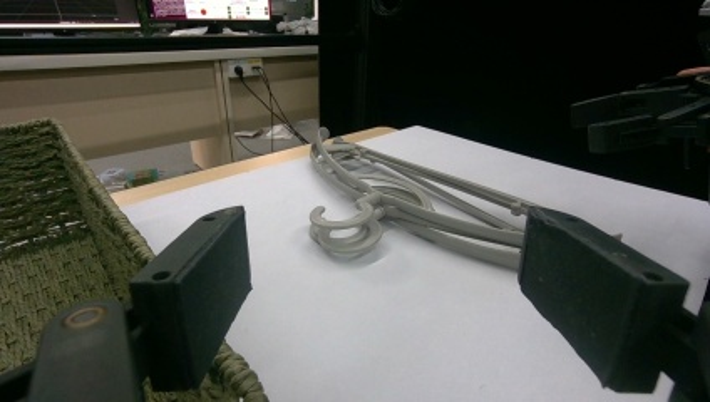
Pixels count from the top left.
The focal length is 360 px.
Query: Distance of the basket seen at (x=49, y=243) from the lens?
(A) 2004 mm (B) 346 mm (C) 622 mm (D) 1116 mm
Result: B
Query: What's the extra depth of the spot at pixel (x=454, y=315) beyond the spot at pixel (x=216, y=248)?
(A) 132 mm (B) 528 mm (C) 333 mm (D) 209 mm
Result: D
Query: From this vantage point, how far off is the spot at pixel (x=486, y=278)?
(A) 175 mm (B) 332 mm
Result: B
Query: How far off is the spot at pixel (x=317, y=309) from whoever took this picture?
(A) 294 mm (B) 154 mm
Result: A
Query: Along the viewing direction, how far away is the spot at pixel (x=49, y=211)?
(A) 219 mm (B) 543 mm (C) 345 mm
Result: C
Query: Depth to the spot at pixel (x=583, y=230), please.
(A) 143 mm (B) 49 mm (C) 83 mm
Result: C
